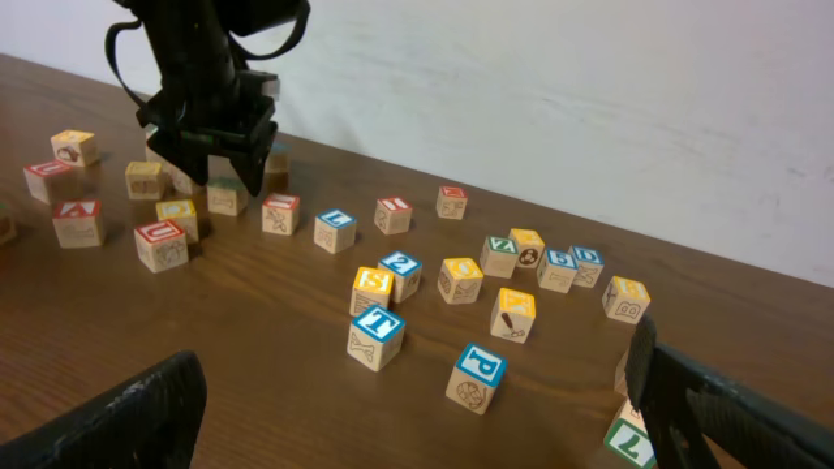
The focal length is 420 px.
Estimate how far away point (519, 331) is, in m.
0.35
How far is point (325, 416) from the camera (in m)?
0.27
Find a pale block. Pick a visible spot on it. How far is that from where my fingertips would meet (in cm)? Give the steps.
Where the fingertips would meet: pixel (412, 388), depth ≈ 9.5 cm
Pale block: pixel (627, 300), depth ≈ 40.3 cm
Forward = object depth − fingertip depth = 40.3 − 9.5 = 30.8 cm
Right of the fingertips ≈ 20.5 cm
Down from the fingertips ≈ 3.0 cm
Straight-line distance = √(forward² + right² + down²) = √(30.8² + 20.5² + 3.0²) = 37.1 cm
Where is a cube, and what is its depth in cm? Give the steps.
Pixel: (378, 326)
Edge pixels: (360, 361), (390, 312)
Size in the image = √((390 − 360)² + (361 − 312)²) = 57 px
True size ≈ 4.1 cm
Depth = focal length × true size ÷ size in the image = 420 × 4.1 ÷ 57 = 30.2 cm
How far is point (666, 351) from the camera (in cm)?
8.4
